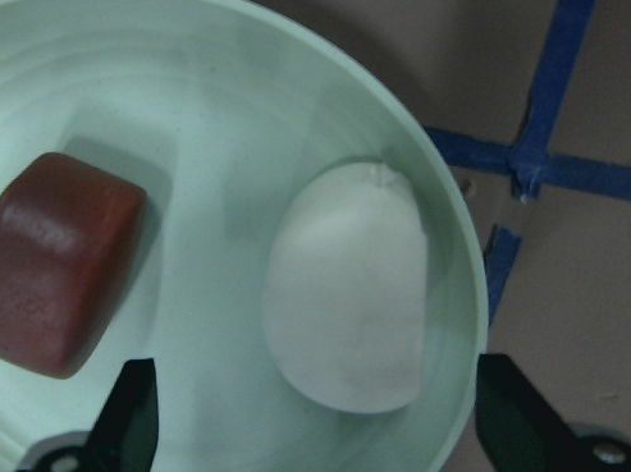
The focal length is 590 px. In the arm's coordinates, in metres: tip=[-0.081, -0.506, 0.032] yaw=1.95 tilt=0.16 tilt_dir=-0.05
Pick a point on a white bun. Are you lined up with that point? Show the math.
White bun: at (347, 287)
Going straight down, the gripper lands at: (313, 379)
Offset right in the picture ≈ 0.009 m
Offset up in the picture ≈ 0.027 m
Picture right, in the arm's axes = (cos(yaw), sin(yaw)) = (cos(1.95), sin(1.95)) = (-0.370, 0.929)
Picture up, in the arm's axes = (-sin(yaw), cos(yaw)) = (-0.929, -0.370)
Move = offset right × picture right + offset up × picture up = 0.009 × (-0.370, 0.929) + 0.027 × (-0.929, -0.370) = (-0.028, -0.002) m
Target = tip + move = (-0.081, -0.506) + (-0.028, -0.002) = (-0.109, -0.508) m
Distance to move = √((-0.028)² + (-0.002)²) = 0.028 m
Lined up (within 0.02 m)? 0.028 ≥ 0.02, so no
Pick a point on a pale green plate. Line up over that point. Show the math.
Pale green plate: at (200, 64)
Going straight down, the gripper lands at: (313, 379)
Offset right in the picture ≈ -0.032 m
Offset up in the picture ≈ 0.083 m
Picture right, in the arm's axes = (cos(yaw), sin(yaw)) = (cos(1.95), sin(1.95)) = (-0.370, 0.929)
Picture up, in the arm's axes = (-sin(yaw), cos(yaw)) = (-0.929, -0.370)
Move = offset right × picture right + offset up × picture up = -0.032 × (-0.370, 0.929) + 0.083 × (-0.929, -0.370) = (-0.065, -0.060) m
Target = tip + move = (-0.081, -0.506) + (-0.065, -0.060) = (-0.146, -0.566) m
Distance to move = √((-0.065)² + (-0.060)²) = 0.088 m
Lined up already (within 0.02 m)? 0.088 ≥ 0.02, so no
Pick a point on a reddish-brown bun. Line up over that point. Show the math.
Reddish-brown bun: at (51, 260)
Going straight down, the gripper lands at: (313, 379)
Offset right in the picture ≈ -0.066 m
Offset up in the picture ≈ 0.036 m
Picture right, in the arm's axes = (cos(yaw), sin(yaw)) = (cos(1.95), sin(1.95)) = (-0.370, 0.929)
Picture up, in the arm's axes = (-sin(yaw), cos(yaw)) = (-0.929, -0.370)
Move = offset right × picture right + offset up × picture up = -0.066 × (-0.370, 0.929) + 0.036 × (-0.929, -0.370) = (-0.009, -0.075) m
Target = tip + move = (-0.081, -0.506) + (-0.009, -0.075) = (-0.090, -0.581) m
Distance to move = √((-0.009)² + (-0.075)²) = 0.076 m
Lined up already (within 0.02 m)? 0.076 ≥ 0.02, so no
